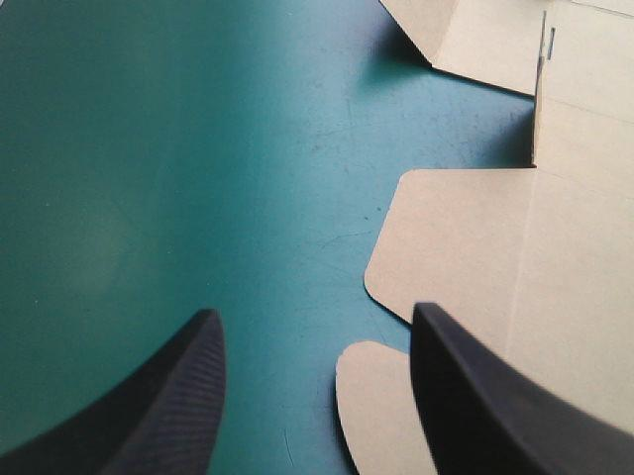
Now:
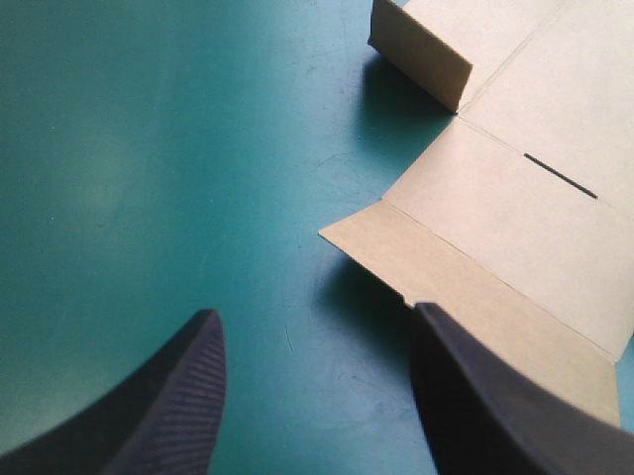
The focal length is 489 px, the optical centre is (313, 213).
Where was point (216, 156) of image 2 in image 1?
[215, 236]
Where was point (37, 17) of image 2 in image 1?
[42, 94]
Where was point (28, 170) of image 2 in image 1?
[16, 249]
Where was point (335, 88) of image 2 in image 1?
[340, 168]
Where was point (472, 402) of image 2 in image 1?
on the gripper
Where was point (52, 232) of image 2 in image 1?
[34, 317]
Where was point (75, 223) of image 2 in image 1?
[60, 307]
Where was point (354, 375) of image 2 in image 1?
out of view
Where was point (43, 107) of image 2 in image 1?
[38, 183]
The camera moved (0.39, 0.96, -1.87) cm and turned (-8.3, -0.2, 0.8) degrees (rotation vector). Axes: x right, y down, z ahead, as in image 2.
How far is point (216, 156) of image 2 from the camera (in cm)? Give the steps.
Match in image 1: (215, 236)
Lens distortion: small
Without the rotation = (215, 236) rotated by (8.3, 0.2, -0.8) degrees = (216, 166)
Disparity in y = 166 - 156 = 10 px
Pixels from centre = 166 - 213 = -47 px
Depth = (focal length × move down - pixels from centre × move ahead) / disparity = (489 × 0.96 - (-47) × (-1.87)) / 10 = (469.44 - 87.89) / 10 = 381.55 / 10 = 38.2 cm
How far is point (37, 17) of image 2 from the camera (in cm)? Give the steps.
Match in image 1: (42, 94)
Lens distortion: small
Without the rotation = (42, 94) rotated by (8.3, 0.2, -0.8) degrees = (29, 20)
Disparity in x = 29 - 37 = -8 px, too small to triangulate
Depth ≈ 44.0 cm
